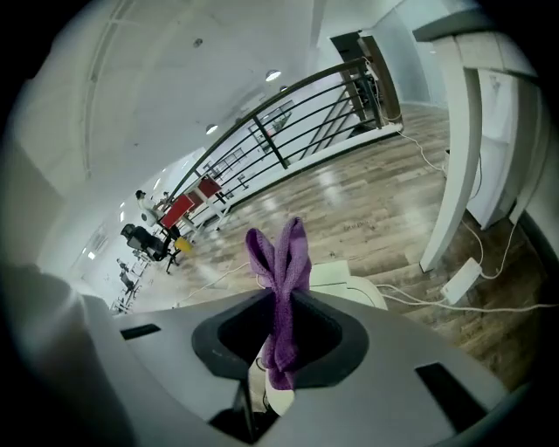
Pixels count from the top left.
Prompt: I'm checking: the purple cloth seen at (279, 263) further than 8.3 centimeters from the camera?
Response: yes

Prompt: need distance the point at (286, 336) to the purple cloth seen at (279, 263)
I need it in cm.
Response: 6.5

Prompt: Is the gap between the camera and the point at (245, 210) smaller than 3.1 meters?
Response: yes

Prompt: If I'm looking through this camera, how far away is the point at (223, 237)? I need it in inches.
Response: 65.8

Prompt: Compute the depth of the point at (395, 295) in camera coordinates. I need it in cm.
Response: 40.4

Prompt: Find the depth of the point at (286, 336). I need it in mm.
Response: 92

